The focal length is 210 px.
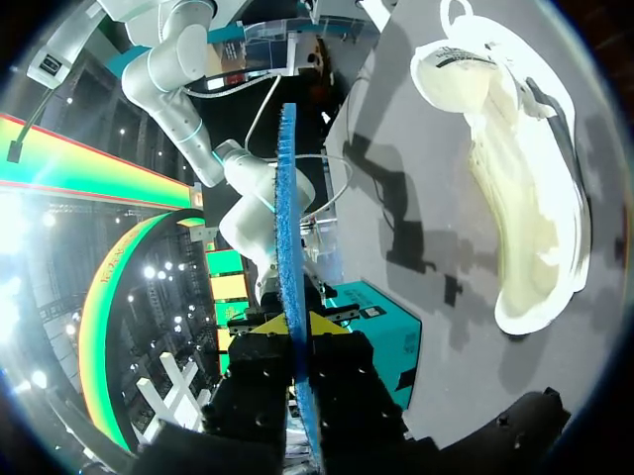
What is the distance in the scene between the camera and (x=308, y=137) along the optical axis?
2518mm

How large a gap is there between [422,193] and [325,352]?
336mm

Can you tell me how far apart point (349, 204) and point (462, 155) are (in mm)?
541

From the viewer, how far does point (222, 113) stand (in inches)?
80.80

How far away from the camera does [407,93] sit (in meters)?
0.28

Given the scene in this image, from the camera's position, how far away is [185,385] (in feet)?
12.75

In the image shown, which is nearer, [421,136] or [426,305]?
[421,136]

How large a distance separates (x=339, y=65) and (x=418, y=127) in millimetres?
2767

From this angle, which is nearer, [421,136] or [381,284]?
[421,136]

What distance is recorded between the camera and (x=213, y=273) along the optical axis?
22.403 ft

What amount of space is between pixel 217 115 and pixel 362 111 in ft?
7.49

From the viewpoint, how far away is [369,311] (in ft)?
1.51

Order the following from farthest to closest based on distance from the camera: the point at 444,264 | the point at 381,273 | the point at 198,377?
the point at 198,377 > the point at 381,273 > the point at 444,264

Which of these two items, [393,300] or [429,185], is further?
[393,300]

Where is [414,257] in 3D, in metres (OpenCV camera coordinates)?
(0.210, 0.044, 0.378)

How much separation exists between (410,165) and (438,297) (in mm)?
243

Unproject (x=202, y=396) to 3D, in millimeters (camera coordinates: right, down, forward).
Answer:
(-3420, 5206, 4608)

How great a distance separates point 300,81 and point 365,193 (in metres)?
2.92

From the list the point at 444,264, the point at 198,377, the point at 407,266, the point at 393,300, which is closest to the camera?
the point at 444,264

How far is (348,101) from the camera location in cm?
55.7

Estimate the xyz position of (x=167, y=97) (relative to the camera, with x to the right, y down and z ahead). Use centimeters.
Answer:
(-29.5, -29.1, 29.3)

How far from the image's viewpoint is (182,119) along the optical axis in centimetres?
35.5

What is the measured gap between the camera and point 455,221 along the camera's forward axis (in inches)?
9.92
